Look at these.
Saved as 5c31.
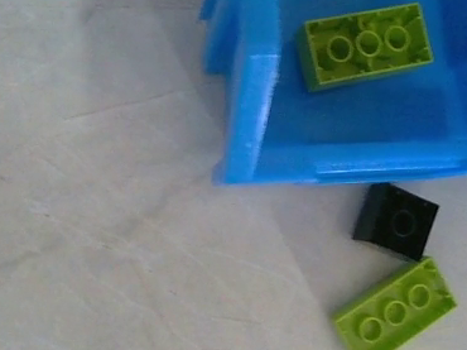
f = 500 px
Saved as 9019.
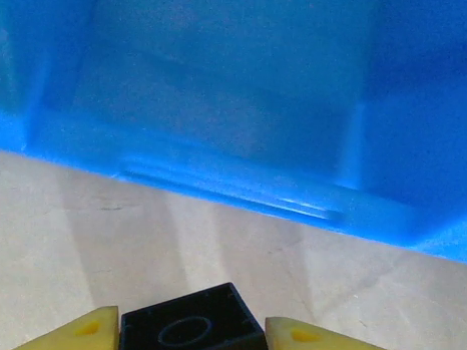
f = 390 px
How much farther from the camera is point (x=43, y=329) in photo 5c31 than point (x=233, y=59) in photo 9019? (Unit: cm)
5.8
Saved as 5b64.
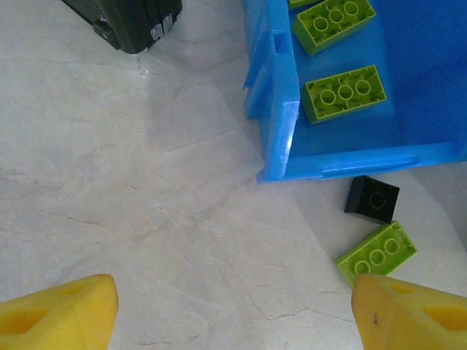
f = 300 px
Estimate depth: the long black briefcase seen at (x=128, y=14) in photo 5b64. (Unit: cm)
19.7
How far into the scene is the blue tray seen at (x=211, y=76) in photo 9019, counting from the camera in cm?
17.4
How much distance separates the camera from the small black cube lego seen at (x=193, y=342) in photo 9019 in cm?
7.5
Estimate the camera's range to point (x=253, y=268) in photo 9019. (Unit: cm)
18.5
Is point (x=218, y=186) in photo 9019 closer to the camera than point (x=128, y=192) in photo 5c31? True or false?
True.
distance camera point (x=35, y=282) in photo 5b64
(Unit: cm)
23.2
